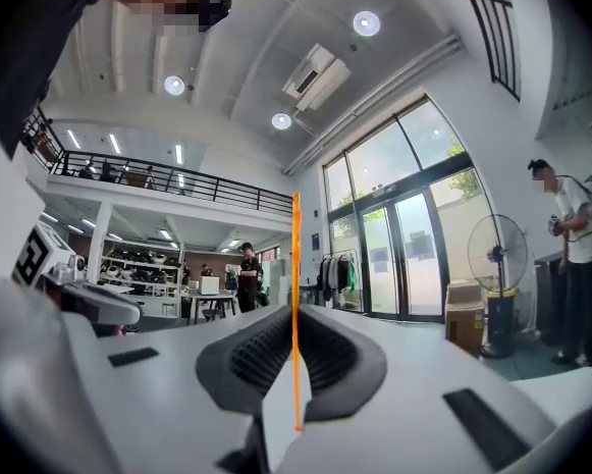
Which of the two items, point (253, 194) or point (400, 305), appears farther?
point (253, 194)

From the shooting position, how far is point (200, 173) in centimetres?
373.2

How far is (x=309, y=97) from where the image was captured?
10.421 ft

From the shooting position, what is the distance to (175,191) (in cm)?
372.8

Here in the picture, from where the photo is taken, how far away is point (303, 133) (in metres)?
5.051

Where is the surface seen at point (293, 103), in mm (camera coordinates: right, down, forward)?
(-59, -4275, 3951)

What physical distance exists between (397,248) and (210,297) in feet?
11.507

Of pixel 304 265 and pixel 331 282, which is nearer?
pixel 331 282

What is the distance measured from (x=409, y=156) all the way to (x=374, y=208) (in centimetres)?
143.5

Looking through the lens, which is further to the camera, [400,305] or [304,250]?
[304,250]

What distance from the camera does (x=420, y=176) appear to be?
2.468 meters

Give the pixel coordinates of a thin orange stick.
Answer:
(296, 306)

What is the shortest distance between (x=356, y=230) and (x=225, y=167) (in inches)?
171.82

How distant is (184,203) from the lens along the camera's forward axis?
326.6 cm

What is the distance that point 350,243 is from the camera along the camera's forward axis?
3916 mm

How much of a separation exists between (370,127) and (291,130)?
288.5cm

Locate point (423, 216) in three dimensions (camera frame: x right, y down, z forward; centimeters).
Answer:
(247.0, -36.6, 247.5)

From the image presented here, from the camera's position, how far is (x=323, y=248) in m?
4.259
